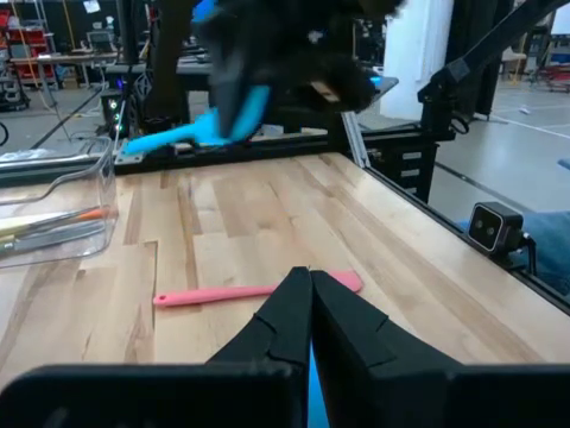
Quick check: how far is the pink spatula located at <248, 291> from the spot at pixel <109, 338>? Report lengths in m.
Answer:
Looks like 0.11 m.
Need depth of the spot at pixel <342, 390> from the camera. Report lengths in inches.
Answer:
Its depth is about 3 in.
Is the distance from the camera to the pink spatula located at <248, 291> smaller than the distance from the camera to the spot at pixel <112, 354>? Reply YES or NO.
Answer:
NO
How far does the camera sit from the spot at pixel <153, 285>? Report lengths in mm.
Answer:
Its depth is about 337 mm.
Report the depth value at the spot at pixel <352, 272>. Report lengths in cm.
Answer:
Estimated at 34 cm.
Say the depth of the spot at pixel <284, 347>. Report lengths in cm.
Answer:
6 cm or so.
